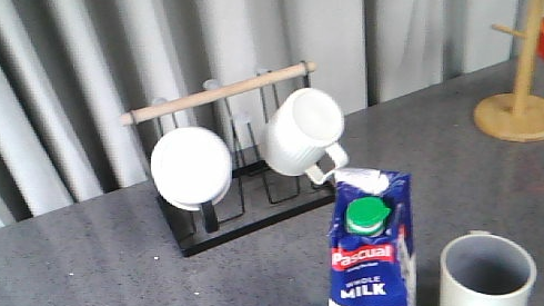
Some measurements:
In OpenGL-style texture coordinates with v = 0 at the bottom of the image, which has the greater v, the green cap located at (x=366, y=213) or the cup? the green cap
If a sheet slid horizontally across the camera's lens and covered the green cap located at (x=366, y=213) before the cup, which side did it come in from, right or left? left
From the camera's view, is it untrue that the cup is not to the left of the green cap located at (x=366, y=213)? no
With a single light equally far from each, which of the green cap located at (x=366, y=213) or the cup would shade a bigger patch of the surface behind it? the cup
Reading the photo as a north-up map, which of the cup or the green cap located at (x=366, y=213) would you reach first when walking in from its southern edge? the cup
